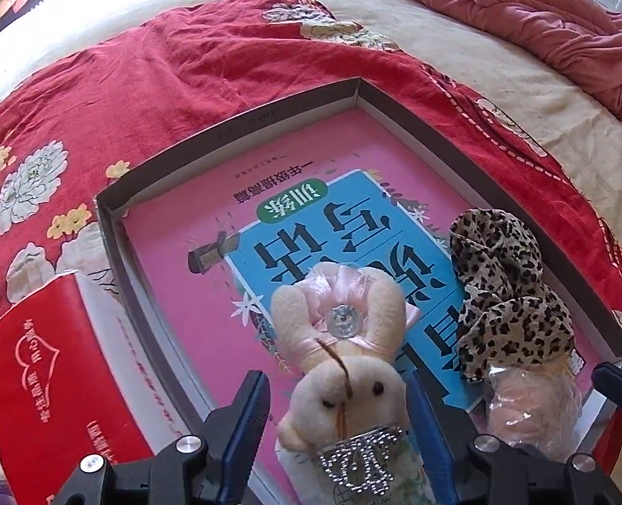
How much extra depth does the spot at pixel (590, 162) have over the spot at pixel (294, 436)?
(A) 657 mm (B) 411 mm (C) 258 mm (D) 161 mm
D
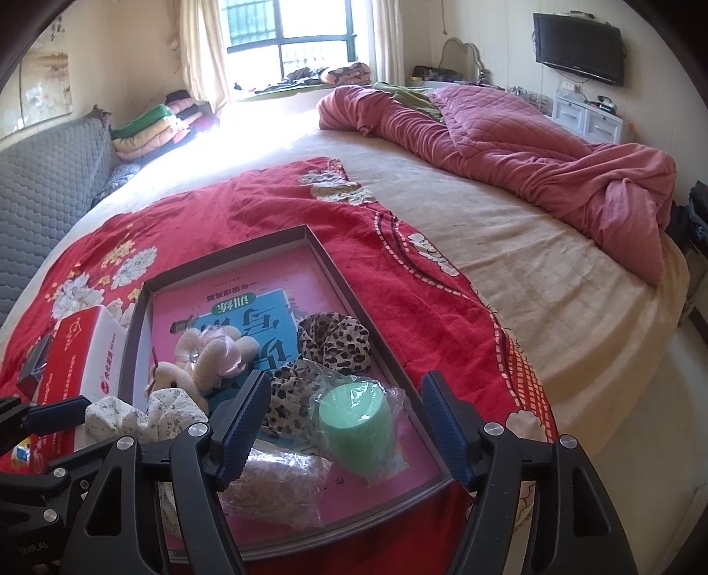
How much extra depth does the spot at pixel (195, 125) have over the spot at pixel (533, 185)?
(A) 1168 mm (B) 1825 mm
A
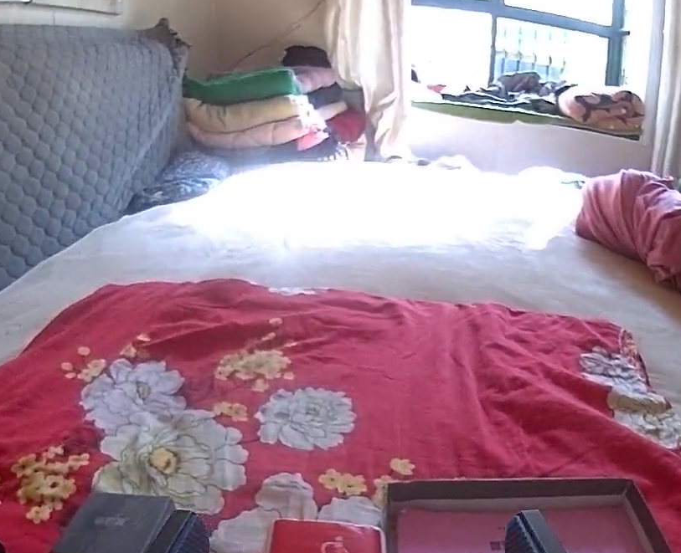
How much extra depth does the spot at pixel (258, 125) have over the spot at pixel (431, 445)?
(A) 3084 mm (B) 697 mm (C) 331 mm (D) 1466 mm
D
